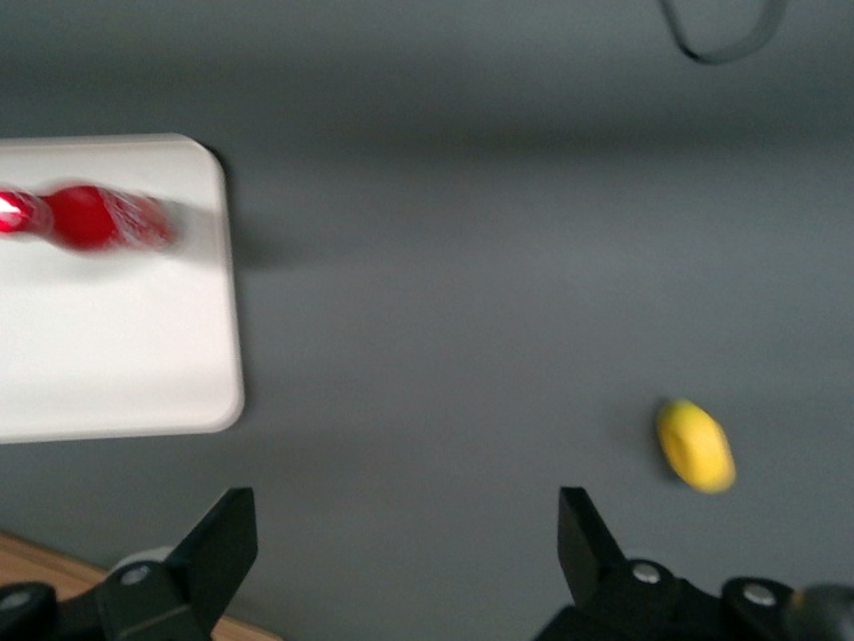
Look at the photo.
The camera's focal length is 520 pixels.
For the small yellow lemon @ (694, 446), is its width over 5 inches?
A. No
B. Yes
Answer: A.
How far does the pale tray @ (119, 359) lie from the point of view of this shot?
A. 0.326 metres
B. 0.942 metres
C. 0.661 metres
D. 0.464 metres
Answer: D.
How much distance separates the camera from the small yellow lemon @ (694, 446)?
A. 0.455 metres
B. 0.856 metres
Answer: A.
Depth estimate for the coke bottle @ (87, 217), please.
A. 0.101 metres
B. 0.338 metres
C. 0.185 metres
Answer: B.
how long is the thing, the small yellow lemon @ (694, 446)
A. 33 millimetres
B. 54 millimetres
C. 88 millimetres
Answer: C.
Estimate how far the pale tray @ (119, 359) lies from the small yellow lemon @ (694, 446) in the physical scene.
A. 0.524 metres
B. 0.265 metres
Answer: A.
